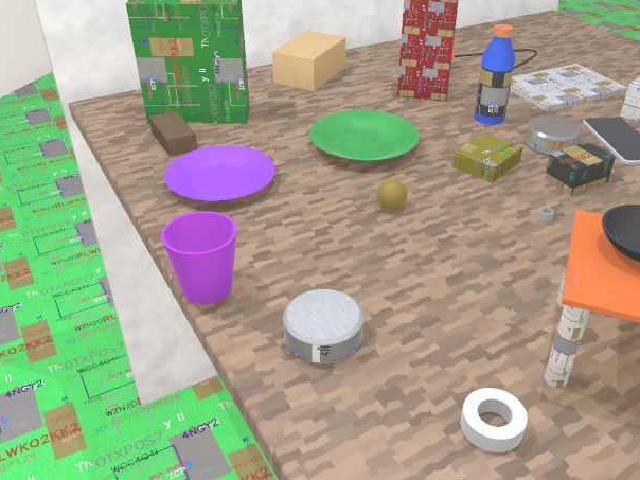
Relative to the camera, is the surface at <617, 92> farther off than the block located at <173, 132>? yep
Depth estimate for the phone located at <624, 141>, please. [millimetres] 1042 mm
How far is the box located at <308, 60> away from the phone located at <624, 141> in millimetres? 577 mm
Distance from camera: which is greater, the surface at <588, 69> or the surface at <497, 192>? the surface at <588, 69>
Taking depth into account, what's the distance between the block located at <173, 132> and the surface at <588, 69> in millimetres? 852 mm
does the box located at <308, 60> sit closer to the lens than the surface at <636, 255> does nope
